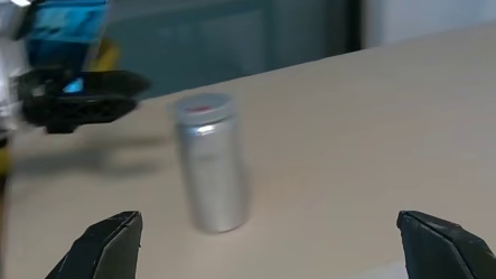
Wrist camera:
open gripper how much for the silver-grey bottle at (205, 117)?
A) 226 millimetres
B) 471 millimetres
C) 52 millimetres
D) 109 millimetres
C
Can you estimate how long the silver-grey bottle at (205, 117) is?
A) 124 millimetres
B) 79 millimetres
A
